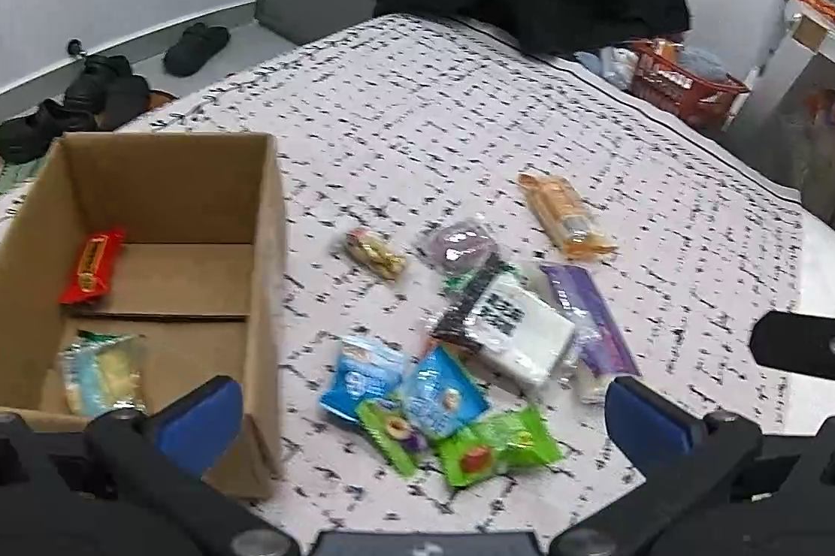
> I need the 3D location of the pale packet in the camera's coordinate frame (x forward, y right, z up). What is it in m?
(0.269, -0.180, -0.071)
> What are the camera-frame x, y, z coordinates of the red bar, in m? The axes are x forward, y right, z up.
(0.324, -0.222, -0.013)
